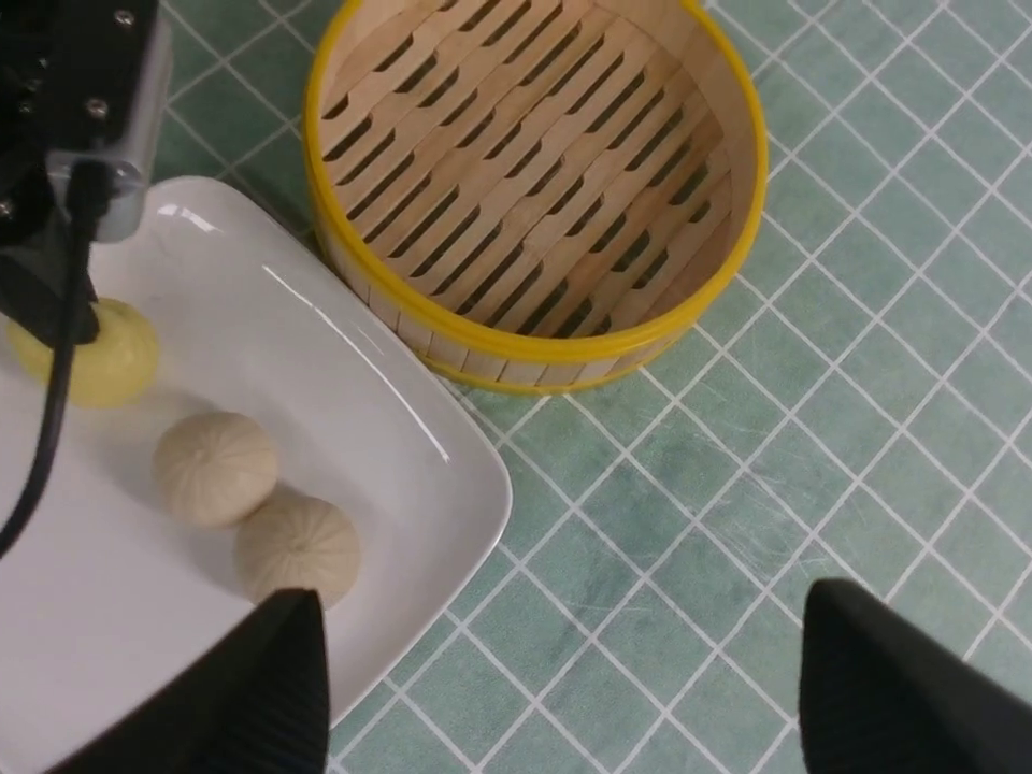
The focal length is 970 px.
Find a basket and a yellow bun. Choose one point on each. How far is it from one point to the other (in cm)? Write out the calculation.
Basket: at (536, 138), depth ≈ 50.7 cm
Yellow bun: at (116, 361), depth ≈ 42.9 cm
Difference in the image plane ≈ 22.1 cm
Depth difference = 50.7 - 42.9 = 7.8 cm
Total distance = √(difference in the image plane² + depth difference²) = √(22.1² + 7.8²) = 23.4 cm
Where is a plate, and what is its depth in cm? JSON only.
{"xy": [40, 648], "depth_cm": 42.0}
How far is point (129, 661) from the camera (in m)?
0.424
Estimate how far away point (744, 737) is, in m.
0.462
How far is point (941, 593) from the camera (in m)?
0.500
